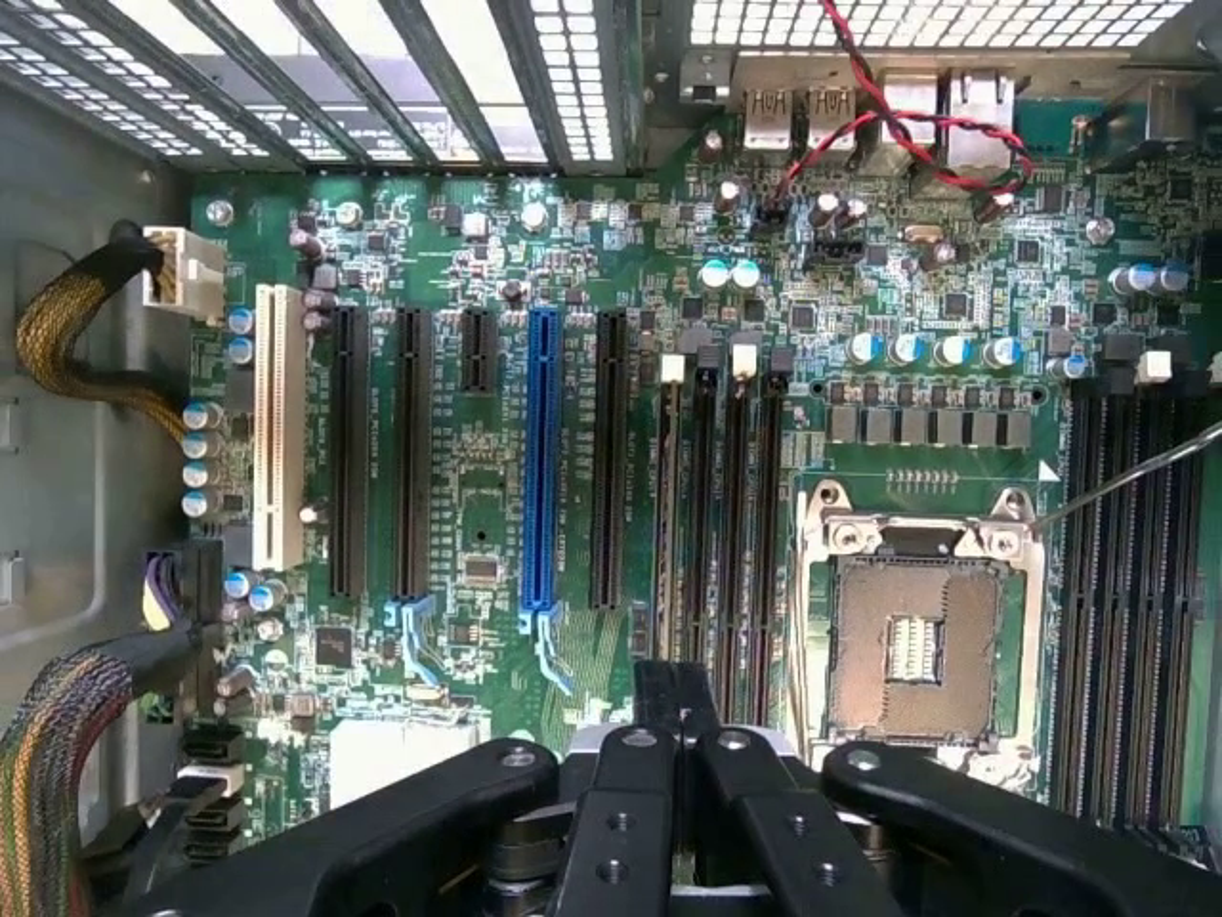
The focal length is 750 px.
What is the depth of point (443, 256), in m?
0.23
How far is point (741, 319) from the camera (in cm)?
23.1
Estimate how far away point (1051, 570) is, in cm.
22.9
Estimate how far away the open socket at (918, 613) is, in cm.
23.2
